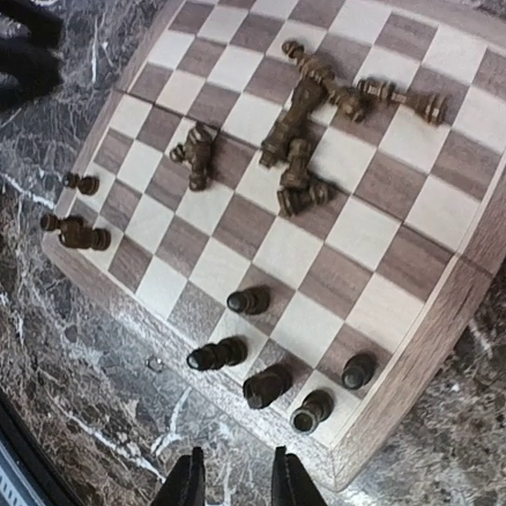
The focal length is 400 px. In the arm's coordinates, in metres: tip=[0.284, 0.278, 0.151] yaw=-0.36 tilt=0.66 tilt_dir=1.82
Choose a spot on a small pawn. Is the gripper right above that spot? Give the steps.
Small pawn: at (263, 387)
Spot straight below the gripper: (328, 385)
Offset right in the image ≈ -0.025 m
Offset up in the image ≈ 0.004 m
Image right, in the arm's axes = (cos(yaw), sin(yaw)) = (cos(-0.36), sin(-0.36)) = (0.936, -0.352)
Image up, in the arm's axes = (-sin(yaw), cos(yaw)) = (0.352, 0.936)
Move = offset right × image right + offset up × image up = -0.025 × (0.936, -0.352) + 0.004 × (0.352, 0.936) = (-0.022, 0.013) m
Goal = tip + move = (0.284, 0.278) + (-0.022, 0.013) = (0.262, 0.291) m
Length of the move = √((-0.022)² + 0.013²) = 0.026 m
Lined up (within 0.02 m)? 0.026 ≥ 0.02, so no
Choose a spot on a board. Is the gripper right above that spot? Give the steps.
Board: at (384, 269)
Spot straight below the gripper: (328, 385)
Offset right in the image ≈ 0.029 m
Offset up in the image ≈ 0.060 m
Image right, in the arm's axes = (cos(yaw), sin(yaw)) = (cos(-0.36), sin(-0.36)) = (0.936, -0.352)
Image up, in the arm's axes = (-sin(yaw), cos(yaw)) = (0.352, 0.936)
Move = offset right × image right + offset up × image up = 0.029 × (0.936, -0.352) + 0.060 × (0.352, 0.936) = (0.048, 0.046) m
Goal = tip + move = (0.284, 0.278) + (0.048, 0.046) = (0.332, 0.324) m
Length of the move = √(0.048² + 0.046²) = 0.066 m
Lined up (within 0.02 m)? 0.066 ≥ 0.02, so no
